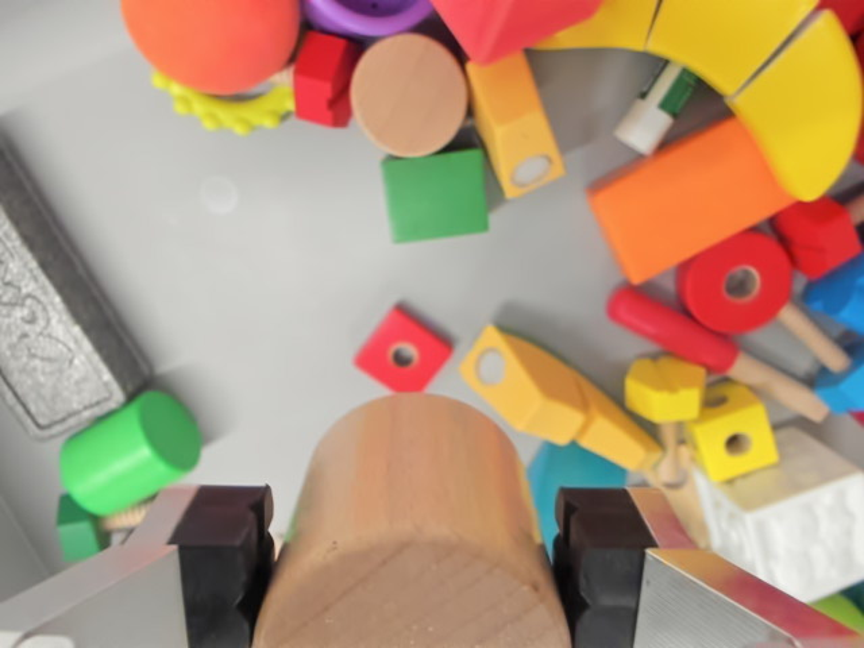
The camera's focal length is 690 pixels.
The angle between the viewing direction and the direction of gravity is 17 degrees.
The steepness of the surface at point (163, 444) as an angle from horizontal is 85 degrees.
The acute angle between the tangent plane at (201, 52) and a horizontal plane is 35 degrees.
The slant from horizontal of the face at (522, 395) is 50 degrees.
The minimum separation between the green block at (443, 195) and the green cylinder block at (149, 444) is 13 centimetres.
